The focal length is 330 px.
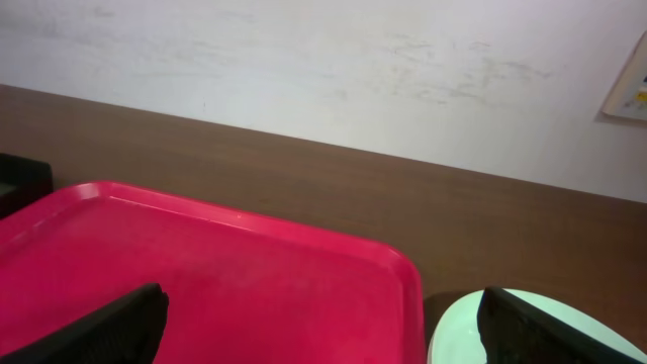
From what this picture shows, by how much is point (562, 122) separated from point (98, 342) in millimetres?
663

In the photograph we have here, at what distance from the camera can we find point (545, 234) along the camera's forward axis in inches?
17.71

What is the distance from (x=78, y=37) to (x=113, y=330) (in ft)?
2.466

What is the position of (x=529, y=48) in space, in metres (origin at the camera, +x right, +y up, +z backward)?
(0.320, 0.203, -0.498)

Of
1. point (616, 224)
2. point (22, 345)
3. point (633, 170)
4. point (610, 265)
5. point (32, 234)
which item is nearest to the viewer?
point (22, 345)

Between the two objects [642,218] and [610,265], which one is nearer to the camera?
[610,265]

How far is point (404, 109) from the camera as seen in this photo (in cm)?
57.4

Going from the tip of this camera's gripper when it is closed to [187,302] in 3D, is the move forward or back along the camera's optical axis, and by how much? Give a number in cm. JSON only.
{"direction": "forward", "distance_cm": 18.7}

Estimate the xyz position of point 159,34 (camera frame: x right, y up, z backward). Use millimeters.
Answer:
(-292, 264, -589)

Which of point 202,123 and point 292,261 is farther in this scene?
point 202,123

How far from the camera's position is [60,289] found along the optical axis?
0.910 feet

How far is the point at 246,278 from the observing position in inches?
12.35

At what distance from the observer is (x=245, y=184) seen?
46.4cm

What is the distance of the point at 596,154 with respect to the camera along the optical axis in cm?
55.3

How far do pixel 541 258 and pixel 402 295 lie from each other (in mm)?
212

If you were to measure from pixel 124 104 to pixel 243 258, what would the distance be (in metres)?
0.520

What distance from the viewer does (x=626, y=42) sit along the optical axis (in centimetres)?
47.5

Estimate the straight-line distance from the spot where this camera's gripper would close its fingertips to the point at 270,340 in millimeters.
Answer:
194

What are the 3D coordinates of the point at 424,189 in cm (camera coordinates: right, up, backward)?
(16.3, -1.4, -51.7)

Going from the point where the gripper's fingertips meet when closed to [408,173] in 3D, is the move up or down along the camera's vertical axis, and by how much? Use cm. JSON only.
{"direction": "up", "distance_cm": 4.7}

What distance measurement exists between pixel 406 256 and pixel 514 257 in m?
0.139

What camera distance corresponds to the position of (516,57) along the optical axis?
506mm

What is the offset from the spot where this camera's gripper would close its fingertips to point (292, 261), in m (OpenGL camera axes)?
(-0.029, -0.049, -0.247)

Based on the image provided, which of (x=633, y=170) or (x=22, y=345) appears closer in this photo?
(x=22, y=345)

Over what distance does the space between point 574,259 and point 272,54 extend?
53.9 cm

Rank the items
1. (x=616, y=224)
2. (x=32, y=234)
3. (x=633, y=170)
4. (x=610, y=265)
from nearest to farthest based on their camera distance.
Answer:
(x=32, y=234)
(x=610, y=265)
(x=616, y=224)
(x=633, y=170)

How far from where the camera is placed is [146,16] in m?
0.578
